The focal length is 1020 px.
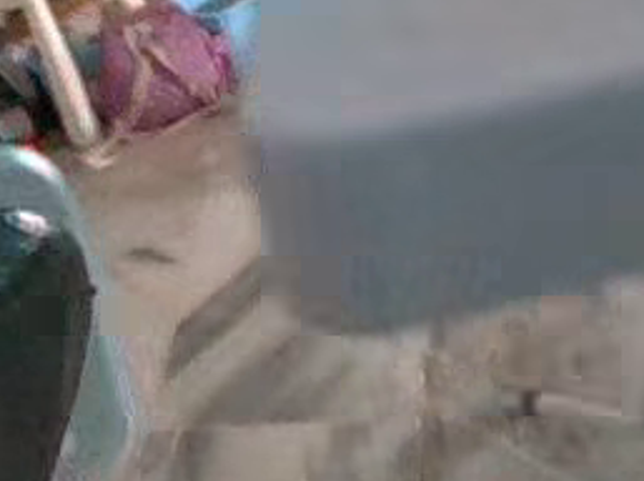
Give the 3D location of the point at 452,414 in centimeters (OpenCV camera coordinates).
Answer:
(14.4, 19.0, 109.8)

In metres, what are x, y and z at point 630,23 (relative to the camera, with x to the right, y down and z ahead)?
(0.057, -0.040, 0.180)

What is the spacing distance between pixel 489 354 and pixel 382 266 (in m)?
1.000

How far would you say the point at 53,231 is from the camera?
3.84 inches

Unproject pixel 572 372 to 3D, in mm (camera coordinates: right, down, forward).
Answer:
(278, 145, 1103)

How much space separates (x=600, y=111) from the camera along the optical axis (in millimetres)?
171

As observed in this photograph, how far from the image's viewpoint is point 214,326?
1.338 metres

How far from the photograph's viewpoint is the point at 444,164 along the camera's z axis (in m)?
0.175

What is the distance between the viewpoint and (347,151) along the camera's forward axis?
0.175 m

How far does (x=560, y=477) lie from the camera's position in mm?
994

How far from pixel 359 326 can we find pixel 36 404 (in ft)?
0.362

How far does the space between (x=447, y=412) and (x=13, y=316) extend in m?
1.051

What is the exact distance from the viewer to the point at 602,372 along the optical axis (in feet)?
3.579

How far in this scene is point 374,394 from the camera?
115.6 cm

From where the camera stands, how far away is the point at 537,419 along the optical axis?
3.475 ft
